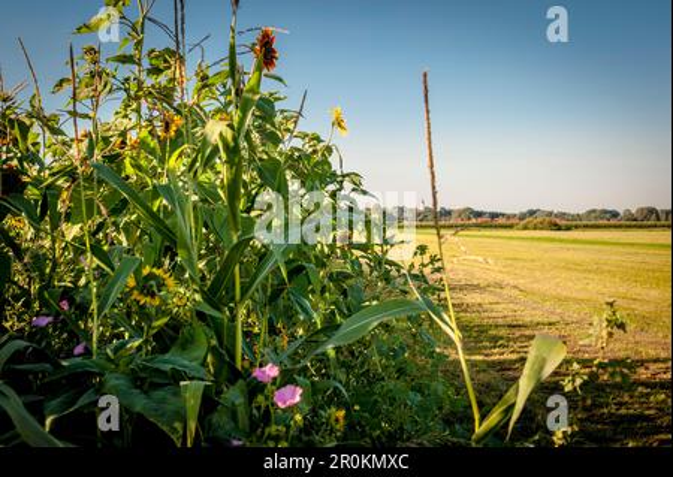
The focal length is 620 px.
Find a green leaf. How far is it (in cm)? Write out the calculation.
Location: (370, 322)
Endpoints: (313, 353), (416, 301)
Size in pixels = √((416 − 313)² + (353 − 301)²) = 115 px
Actual size ≈ 36.6 cm
Depth = focal length × actual size / size in pixels = 620 × 36.6 / 115 = 197.3 cm
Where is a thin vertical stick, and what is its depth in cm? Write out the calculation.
Location: (441, 257)
Endpoints: (423, 72), (474, 428)
Size in pixels = √((474 − 423)² + (428 − 72)²) = 360 px
Actual size ≈ 108.5 cm
Depth = focal length × actual size / size in pixels = 620 × 108.5 / 360 = 186.9 cm
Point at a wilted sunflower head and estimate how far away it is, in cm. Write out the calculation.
Location: (266, 50)
Endpoints: (265, 29), (268, 71)
Size in pixels = √((268 − 265)² + (71 − 29)²) = 42 px
Actual size ≈ 16.3 cm
Depth = focal length × actual size / size in pixels = 620 × 16.3 / 42 = 240.6 cm
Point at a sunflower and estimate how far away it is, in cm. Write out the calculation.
Location: (150, 286)
Endpoints: (132, 293), (171, 277)
Size in pixels = √((171 − 132)² + (293 − 277)²) = 42 px
Actual size ≈ 15.1 cm
Depth = focal length × actual size / size in pixels = 620 × 15.1 / 42 = 222.9 cm
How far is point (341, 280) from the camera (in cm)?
307.0
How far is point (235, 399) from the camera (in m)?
1.861
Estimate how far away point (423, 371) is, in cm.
326.0
